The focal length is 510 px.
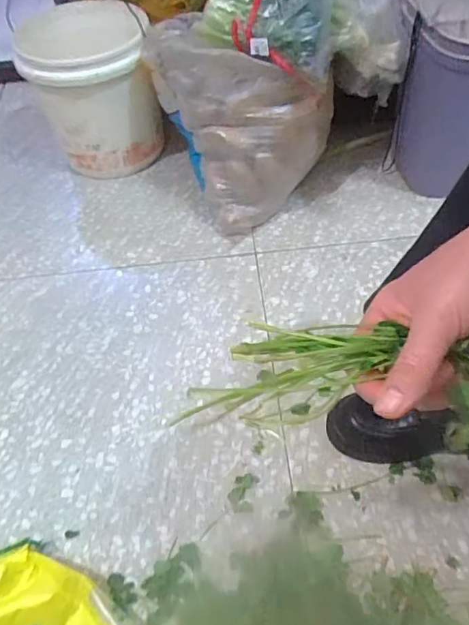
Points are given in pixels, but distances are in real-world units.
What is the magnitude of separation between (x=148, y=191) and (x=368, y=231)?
19.55 inches

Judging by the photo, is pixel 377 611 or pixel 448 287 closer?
pixel 448 287

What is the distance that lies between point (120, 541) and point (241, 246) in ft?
1.847

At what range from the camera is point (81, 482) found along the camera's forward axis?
0.706 metres

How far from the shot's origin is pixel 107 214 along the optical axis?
43.15 inches

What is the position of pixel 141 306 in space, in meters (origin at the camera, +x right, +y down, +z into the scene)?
(-0.164, -0.011, 0.908)

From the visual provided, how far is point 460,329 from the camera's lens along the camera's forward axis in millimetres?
270

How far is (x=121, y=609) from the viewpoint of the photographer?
57.5 centimetres

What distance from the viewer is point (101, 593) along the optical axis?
0.585 metres

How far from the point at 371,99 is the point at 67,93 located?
604 mm

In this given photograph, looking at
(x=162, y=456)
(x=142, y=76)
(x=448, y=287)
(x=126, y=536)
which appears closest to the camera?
(x=448, y=287)

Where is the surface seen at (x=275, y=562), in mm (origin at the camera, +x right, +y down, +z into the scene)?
(50, 302, 609)

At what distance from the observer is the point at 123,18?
113.7 centimetres

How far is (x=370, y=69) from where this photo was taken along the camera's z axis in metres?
0.949

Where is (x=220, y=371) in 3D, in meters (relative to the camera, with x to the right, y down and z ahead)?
(-0.022, 0.093, 0.810)

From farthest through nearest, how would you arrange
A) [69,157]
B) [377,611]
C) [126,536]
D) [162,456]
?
1. [69,157]
2. [162,456]
3. [126,536]
4. [377,611]

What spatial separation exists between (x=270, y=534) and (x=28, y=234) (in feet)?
2.525

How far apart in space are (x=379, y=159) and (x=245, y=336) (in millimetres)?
574

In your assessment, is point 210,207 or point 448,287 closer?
point 448,287

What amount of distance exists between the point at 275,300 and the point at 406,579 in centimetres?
47.3

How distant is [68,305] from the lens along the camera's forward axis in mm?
930

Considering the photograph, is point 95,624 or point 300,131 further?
point 300,131

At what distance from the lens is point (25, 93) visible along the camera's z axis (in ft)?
4.944
